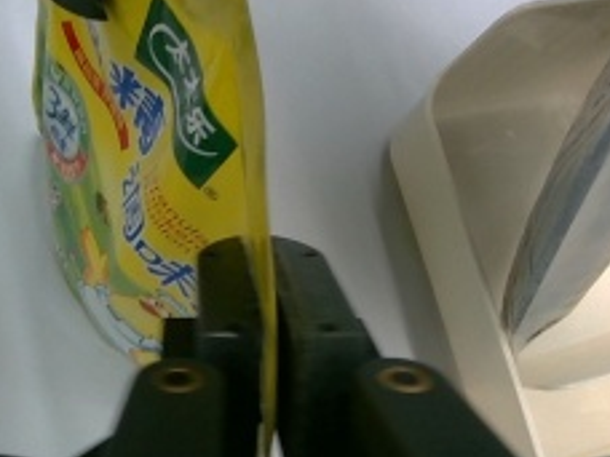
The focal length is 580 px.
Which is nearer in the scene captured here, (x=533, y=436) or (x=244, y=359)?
(x=244, y=359)

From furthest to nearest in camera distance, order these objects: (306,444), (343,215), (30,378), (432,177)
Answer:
(343,215), (432,177), (30,378), (306,444)

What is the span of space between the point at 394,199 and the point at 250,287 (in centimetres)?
22.0

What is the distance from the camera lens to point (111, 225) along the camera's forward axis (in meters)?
0.157

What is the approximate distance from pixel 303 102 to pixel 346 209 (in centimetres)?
5.9

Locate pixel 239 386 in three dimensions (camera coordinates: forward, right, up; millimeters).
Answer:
(79, -9, -22)

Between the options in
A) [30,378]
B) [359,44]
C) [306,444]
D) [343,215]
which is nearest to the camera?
[306,444]

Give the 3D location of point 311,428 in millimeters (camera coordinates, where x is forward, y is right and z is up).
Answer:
(77, 1, -27)

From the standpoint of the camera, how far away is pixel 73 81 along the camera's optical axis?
0.424 feet

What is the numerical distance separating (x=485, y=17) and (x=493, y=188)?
10.4 centimetres

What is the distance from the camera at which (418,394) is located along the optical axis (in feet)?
0.232

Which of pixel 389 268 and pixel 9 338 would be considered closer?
pixel 9 338

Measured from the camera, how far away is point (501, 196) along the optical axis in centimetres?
32.4

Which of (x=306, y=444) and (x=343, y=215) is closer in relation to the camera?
(x=306, y=444)

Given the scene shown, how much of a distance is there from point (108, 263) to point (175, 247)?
0.148 feet

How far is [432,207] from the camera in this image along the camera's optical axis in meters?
0.274

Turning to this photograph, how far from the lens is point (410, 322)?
29.1cm

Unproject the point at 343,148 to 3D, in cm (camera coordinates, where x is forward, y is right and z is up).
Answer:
(30.2, 1.8, 4.0)

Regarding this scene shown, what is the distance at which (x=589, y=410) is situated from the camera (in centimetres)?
31.0

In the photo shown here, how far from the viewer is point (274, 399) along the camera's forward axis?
0.080 meters

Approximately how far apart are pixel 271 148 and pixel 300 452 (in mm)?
222

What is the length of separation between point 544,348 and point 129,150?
25.4 cm

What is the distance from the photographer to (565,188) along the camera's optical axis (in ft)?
0.574
